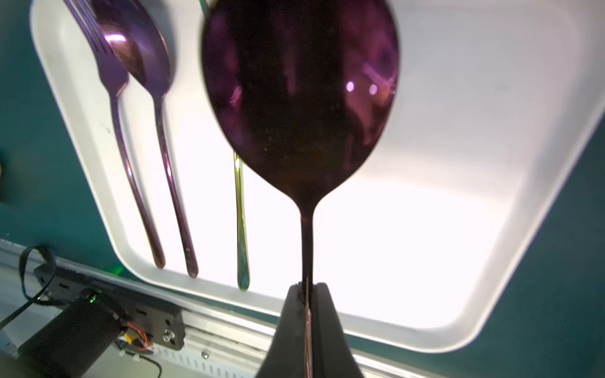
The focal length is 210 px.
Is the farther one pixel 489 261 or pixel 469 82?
pixel 489 261

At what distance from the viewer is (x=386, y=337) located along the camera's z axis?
0.560 feet

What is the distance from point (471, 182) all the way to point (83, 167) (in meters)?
0.28

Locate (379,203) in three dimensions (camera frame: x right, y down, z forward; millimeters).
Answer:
(52, 11, 139)

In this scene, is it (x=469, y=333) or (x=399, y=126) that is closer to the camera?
(x=399, y=126)

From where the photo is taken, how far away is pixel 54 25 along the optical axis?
0.14 m

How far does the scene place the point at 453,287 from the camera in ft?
0.50

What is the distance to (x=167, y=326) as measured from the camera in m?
0.23

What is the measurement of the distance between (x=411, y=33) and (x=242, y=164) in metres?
0.12

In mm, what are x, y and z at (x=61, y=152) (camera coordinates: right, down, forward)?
(-204, -25, 179)

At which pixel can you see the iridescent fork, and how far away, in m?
(241,213), 0.163 m

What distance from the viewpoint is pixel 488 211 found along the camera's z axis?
12.7 cm

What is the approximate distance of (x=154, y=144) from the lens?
0.515 ft

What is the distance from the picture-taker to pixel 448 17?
0.323 feet

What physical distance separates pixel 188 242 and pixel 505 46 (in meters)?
0.24

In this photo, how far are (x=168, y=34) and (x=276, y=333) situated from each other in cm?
15.9

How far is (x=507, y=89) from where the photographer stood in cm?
10.4

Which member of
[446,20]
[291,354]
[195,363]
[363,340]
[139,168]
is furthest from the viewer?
[195,363]
